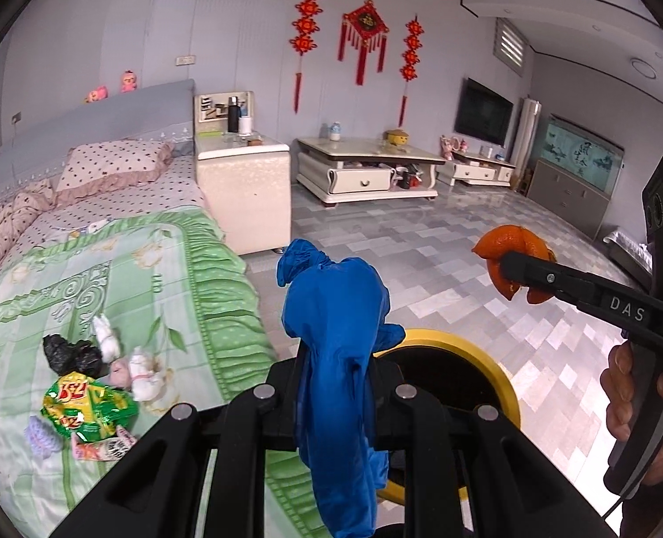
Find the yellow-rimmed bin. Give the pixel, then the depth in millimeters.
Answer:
[488,367], 352 millimeters

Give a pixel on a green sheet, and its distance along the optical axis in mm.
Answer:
[125, 294], 445 mm

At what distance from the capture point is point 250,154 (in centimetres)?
117.7

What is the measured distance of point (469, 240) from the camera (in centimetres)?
195.4

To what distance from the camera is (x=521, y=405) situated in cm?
80.3

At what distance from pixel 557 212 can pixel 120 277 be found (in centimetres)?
505.8

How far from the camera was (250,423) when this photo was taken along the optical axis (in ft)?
0.21

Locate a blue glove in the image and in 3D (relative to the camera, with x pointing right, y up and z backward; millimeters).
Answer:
[339, 328], at (3, -22, -98)

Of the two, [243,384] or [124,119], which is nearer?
[243,384]

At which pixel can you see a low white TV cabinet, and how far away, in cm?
(365, 173), 207.1 cm

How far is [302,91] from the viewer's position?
2057 millimetres

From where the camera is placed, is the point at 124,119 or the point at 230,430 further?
the point at 124,119

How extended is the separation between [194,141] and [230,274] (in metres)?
1.53

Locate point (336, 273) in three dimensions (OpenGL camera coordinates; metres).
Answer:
(0.002, -0.002, -0.115)

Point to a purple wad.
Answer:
(43,434)

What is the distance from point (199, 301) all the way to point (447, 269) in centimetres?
148.1

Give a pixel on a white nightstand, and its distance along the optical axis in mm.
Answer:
(246, 187), 1215 mm

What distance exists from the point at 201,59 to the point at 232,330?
2250 mm

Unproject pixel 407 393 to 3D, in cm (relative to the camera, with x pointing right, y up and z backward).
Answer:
(2.4, -3.9, -7.7)

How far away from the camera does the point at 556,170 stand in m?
3.06

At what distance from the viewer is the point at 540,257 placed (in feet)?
0.46

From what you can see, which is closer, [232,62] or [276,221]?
[276,221]

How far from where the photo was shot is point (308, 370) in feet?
0.30
